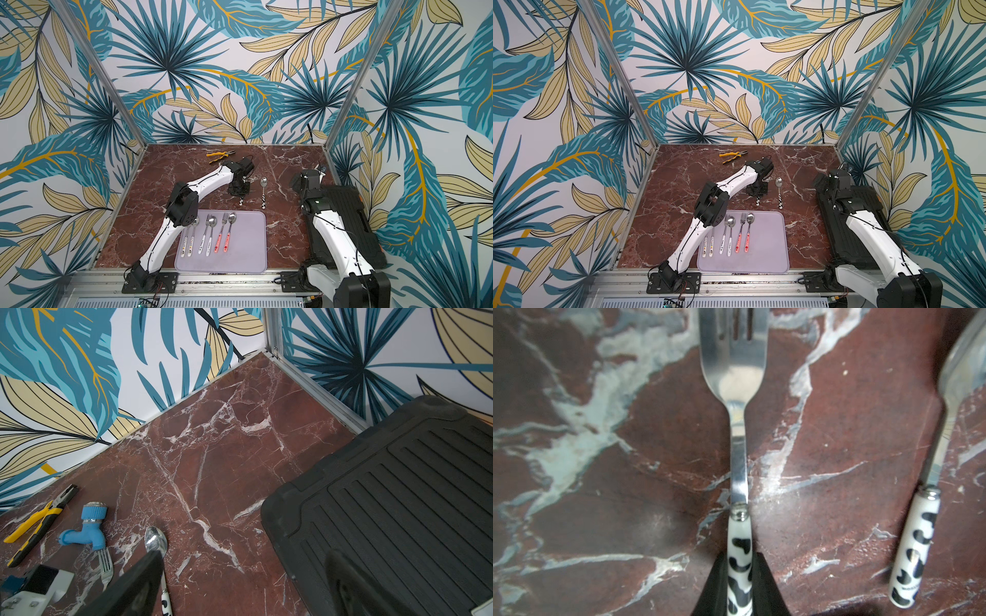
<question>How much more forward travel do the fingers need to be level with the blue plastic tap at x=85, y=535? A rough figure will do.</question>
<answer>About 0.17 m.</answer>
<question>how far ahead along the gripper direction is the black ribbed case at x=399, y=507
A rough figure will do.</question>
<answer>About 0.08 m.</answer>
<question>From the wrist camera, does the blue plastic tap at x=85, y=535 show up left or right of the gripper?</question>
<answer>Left.</answer>
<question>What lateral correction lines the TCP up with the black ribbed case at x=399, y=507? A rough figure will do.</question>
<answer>Right 0.16 m.</answer>
